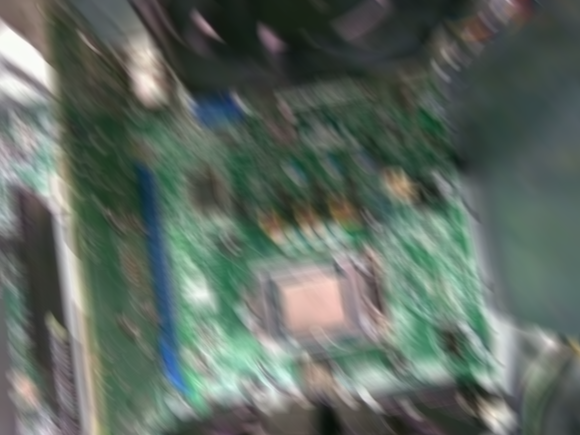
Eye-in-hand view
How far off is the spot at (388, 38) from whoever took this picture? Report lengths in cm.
roughly 13.0 cm
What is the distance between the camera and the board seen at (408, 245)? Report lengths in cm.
roughly 19.0 cm
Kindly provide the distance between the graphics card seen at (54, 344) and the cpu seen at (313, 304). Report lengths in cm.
roughly 11.0 cm
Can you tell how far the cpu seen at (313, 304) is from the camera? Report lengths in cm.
roughly 18.1 cm
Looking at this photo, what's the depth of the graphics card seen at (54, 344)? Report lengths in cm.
roughly 11.5 cm
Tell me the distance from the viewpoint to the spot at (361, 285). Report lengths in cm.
roughly 18.5 cm
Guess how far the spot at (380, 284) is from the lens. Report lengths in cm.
roughly 18.7 cm
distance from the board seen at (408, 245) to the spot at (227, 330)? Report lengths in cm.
roughly 10.5 cm
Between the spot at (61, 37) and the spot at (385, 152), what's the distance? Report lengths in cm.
roughly 15.2 cm
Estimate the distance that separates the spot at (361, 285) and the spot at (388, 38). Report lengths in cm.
roughly 11.4 cm
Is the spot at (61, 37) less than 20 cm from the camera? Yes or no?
yes
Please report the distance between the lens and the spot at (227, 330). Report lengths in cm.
roughly 18.6 cm
